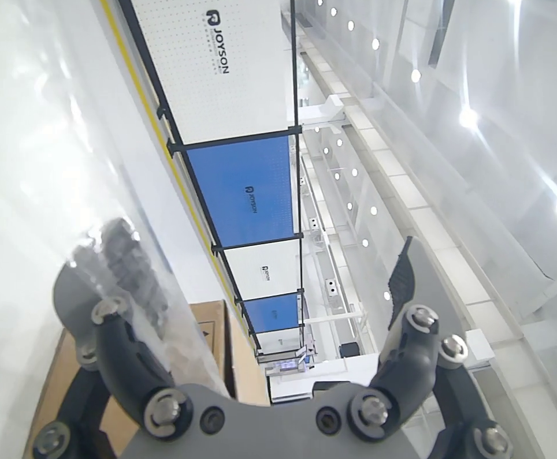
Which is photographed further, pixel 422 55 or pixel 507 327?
pixel 422 55

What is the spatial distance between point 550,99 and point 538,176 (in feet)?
5.896

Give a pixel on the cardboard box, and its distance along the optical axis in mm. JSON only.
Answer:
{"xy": [218, 337], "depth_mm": 251}

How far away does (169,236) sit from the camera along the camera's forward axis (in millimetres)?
2151

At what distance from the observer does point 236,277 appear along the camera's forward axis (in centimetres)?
402.6

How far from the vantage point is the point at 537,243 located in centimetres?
686.4

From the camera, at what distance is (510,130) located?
22.997 ft

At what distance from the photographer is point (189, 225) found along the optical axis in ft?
8.804

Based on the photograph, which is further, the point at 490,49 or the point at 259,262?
the point at 490,49

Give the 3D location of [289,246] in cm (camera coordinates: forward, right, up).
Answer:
(362.9, 15.1, -22.5)

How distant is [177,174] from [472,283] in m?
8.664

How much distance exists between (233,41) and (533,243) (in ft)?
28.787

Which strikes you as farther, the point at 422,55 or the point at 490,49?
the point at 422,55

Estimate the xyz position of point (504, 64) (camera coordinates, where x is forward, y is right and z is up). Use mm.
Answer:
(6751, 5806, 4244)

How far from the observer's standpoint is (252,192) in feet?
9.500

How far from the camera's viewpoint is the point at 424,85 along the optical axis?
950.0cm

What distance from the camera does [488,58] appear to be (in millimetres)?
7095

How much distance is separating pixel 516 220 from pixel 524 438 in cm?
534.0
